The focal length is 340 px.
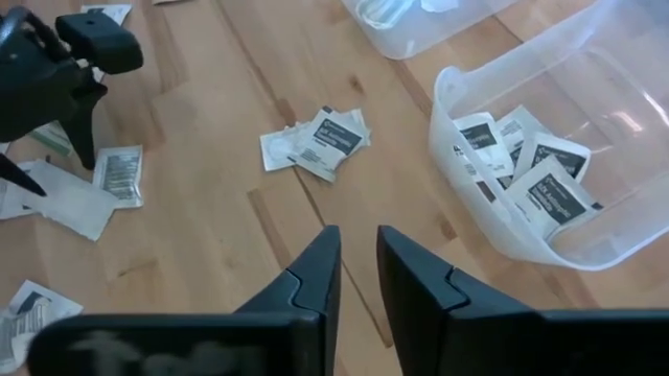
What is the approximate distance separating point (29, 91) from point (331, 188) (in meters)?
0.218

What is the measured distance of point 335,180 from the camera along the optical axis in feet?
0.911

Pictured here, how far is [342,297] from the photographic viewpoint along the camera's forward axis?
25.3 centimetres

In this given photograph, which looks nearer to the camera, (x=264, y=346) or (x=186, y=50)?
(x=264, y=346)

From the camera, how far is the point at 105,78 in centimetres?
32.8

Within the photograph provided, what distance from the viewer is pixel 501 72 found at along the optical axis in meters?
0.257

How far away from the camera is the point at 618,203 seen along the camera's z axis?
0.252m

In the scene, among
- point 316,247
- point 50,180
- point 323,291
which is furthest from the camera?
point 50,180

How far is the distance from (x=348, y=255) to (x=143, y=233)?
170mm

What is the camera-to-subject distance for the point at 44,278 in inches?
10.89

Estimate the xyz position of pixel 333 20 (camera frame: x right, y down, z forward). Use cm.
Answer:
(0.1, -15.8, 32.3)

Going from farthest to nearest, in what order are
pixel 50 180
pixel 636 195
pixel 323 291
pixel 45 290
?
pixel 50 180 → pixel 45 290 → pixel 636 195 → pixel 323 291

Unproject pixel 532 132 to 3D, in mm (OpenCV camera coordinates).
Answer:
(152, -41, 258)

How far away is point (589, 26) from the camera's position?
0.877 feet

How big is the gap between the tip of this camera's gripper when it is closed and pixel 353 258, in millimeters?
155

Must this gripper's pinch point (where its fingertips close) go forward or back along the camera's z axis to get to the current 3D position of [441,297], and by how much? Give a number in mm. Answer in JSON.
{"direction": "back", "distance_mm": 46}

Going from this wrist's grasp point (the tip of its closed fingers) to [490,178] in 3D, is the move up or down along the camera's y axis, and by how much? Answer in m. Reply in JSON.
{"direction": "up", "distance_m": 0.023}

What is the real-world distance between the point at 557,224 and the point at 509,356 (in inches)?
9.50

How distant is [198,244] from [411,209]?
0.565 ft

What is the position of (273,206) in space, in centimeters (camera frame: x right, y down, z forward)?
(-4.8, 1.6, 27.7)

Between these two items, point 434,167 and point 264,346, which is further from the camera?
point 434,167

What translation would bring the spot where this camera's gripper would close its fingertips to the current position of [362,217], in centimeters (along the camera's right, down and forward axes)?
(1.2, 0.6, 15.8)

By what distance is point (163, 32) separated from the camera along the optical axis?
0.337m

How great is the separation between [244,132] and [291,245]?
0.357 ft

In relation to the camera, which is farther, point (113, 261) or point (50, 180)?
point (50, 180)

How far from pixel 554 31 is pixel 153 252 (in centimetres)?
35.4

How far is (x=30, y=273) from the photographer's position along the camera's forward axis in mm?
279
